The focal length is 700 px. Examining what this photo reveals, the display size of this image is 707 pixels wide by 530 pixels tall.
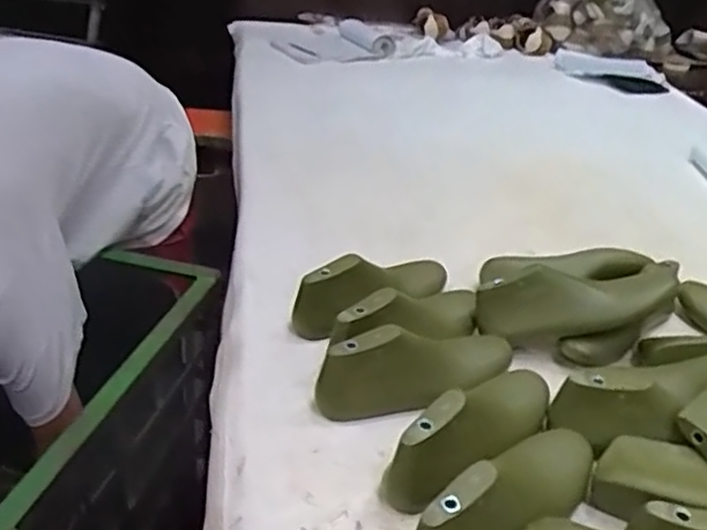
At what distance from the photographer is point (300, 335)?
891 mm

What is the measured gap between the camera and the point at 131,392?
0.838 m

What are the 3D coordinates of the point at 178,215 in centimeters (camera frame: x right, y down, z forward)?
(-28.5, -8.0, 114.0)

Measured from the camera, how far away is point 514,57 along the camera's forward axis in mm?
2234

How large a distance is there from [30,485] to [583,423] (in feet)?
1.923

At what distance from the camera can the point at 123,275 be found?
1.052 metres

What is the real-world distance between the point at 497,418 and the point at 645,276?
357mm

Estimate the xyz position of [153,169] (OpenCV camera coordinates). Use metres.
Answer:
(-0.311, -0.148, 1.087)

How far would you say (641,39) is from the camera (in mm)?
2363

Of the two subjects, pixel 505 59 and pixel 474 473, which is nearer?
pixel 474 473

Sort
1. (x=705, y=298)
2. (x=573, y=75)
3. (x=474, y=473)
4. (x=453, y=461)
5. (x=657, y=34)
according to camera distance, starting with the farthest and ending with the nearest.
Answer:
1. (x=657, y=34)
2. (x=573, y=75)
3. (x=705, y=298)
4. (x=453, y=461)
5. (x=474, y=473)

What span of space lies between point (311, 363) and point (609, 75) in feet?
5.482

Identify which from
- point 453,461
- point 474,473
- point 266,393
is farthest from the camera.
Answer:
point 266,393

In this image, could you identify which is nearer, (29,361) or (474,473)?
(474,473)

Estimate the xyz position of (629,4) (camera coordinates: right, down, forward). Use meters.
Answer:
(0.910, -0.861, 2.326)

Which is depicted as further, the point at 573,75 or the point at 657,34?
the point at 657,34

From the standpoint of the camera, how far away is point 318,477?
70.4 cm

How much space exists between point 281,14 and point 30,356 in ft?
6.602

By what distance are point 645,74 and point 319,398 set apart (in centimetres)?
183.8

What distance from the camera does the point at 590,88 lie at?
2.070 metres

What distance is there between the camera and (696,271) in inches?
47.47

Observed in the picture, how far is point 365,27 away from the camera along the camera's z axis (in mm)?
2106

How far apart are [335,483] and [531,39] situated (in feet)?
6.470
